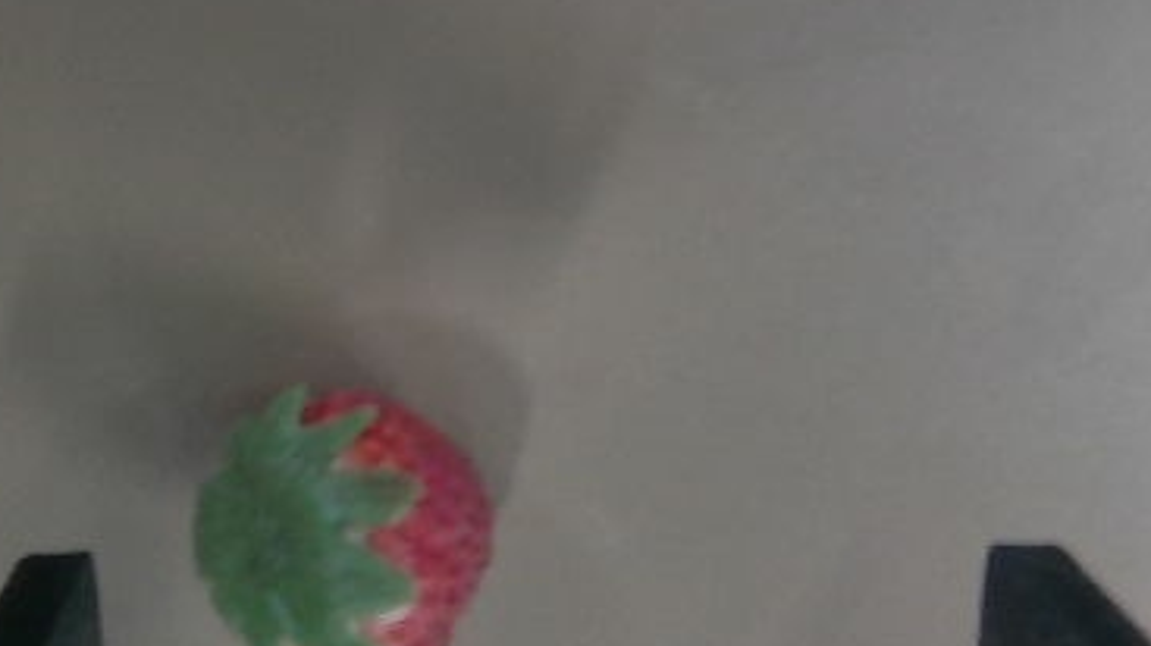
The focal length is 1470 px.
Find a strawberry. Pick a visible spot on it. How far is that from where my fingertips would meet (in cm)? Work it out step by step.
Where the fingertips would meet: pixel (534, 583), depth ≈ 15.9 cm
Strawberry: pixel (346, 522), depth ≈ 14.9 cm
Ahead = object depth - fingertip depth = 14.9 - 15.9 = -1.0 cm
Right of the fingertips ≈ -2.0 cm
Down from the fingertips ≈ -0.9 cm
Straight-line distance = √(ahead² + right² + down²) = √((-1.0)² + (-2.0)² + (-0.9)²) = 2.4 cm
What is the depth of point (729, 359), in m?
0.172
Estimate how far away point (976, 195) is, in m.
0.163
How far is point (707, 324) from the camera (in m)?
0.169
